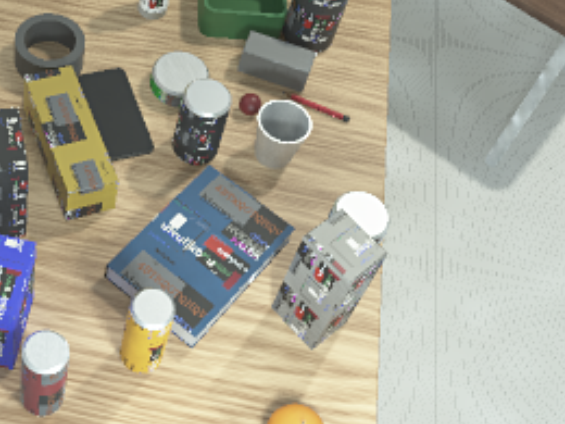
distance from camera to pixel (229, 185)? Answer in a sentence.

It's 1.4 metres away.

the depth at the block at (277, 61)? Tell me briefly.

Somewhere near 1.6 metres.

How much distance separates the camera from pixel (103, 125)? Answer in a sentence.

I'd estimate 1.5 metres.

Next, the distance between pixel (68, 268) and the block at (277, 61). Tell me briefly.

Around 0.4 metres, point to point.

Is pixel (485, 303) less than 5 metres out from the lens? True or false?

True

